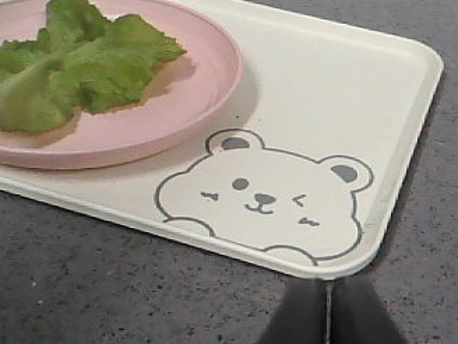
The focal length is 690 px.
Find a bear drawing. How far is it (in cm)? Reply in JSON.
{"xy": [279, 202], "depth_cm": 38.7}
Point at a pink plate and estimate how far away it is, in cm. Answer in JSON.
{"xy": [193, 86], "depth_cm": 46.7}
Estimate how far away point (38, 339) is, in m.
0.299
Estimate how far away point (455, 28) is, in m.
0.611
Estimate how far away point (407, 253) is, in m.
0.368
